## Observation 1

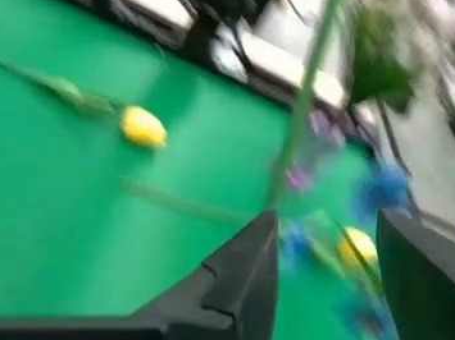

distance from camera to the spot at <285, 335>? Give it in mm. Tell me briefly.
Estimated at 439mm.
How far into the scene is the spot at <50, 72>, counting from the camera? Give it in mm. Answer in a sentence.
The spot at <50, 72> sits about 526mm away.
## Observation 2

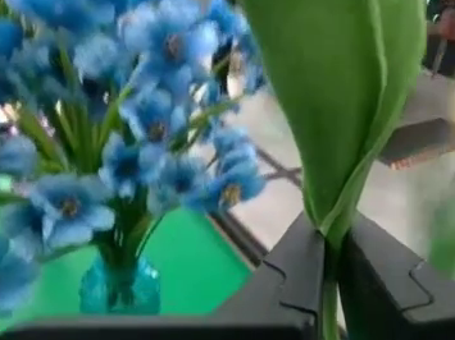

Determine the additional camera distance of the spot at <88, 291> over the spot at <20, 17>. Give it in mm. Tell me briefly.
Around 111mm deeper.
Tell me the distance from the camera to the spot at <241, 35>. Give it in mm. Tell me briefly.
214mm.
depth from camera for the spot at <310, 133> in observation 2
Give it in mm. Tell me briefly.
Roughly 89mm.
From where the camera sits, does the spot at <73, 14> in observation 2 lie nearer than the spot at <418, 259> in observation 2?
No
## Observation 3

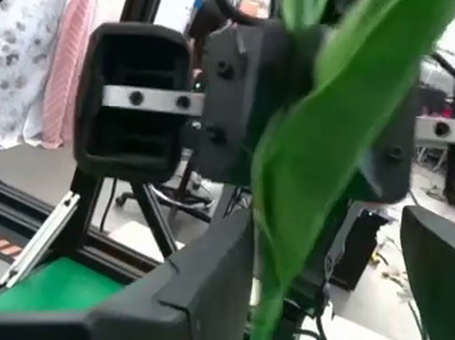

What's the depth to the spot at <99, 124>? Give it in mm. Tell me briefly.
Roughly 181mm from the viewpoint.
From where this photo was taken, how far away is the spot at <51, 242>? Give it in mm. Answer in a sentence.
The camera is 674mm from the spot at <51, 242>.
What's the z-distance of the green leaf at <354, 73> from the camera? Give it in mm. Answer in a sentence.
The camera is 84mm from the green leaf at <354, 73>.
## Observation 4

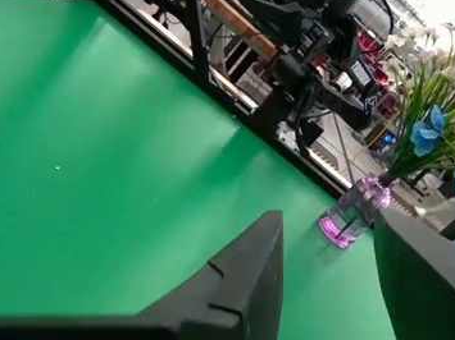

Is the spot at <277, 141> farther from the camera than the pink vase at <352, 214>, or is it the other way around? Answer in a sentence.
The farther one is the spot at <277, 141>.
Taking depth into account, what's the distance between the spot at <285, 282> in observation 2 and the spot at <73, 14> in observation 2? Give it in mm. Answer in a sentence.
I'd say 178mm.
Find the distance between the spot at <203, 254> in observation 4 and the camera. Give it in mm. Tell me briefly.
Around 392mm.
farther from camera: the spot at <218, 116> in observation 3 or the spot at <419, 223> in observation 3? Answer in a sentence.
The farther one is the spot at <218, 116> in observation 3.
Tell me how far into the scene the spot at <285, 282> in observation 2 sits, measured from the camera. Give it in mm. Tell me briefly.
Maybe 67mm.
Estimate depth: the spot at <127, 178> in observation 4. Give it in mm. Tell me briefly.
408mm from the camera.
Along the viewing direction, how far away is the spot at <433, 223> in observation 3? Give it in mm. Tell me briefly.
Maybe 86mm.
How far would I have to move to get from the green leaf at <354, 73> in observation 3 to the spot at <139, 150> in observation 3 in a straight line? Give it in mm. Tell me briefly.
Looks like 119mm.
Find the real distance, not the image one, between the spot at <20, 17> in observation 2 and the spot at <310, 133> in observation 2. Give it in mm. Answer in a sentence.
It comes to 165mm.
